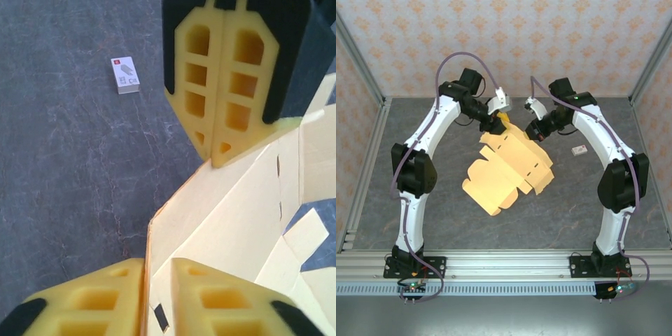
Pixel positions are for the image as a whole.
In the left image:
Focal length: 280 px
1. Give the along-axis distance from the fingertip plane to the white card located at column 124, row 74. I need it in cm. Tell me briefly.
About 33.7 centimetres, forward only.
2. Give the along-axis distance from the fingertip plane to the sheet located at column 241, row 210. I need it in cm. Tell me briefly.
About 7.7 centimetres, forward only.
3. Distance and direction, both horizontal and vertical, from the gripper's aim to the white card located at column 124, row 74? I need it in cm. Tell me briefly.
4.8 centimetres to the left and 2.3 centimetres up.
4. Does aligning the hand with the sheet located at column 241, row 210 involve moving right? (yes/no)
yes
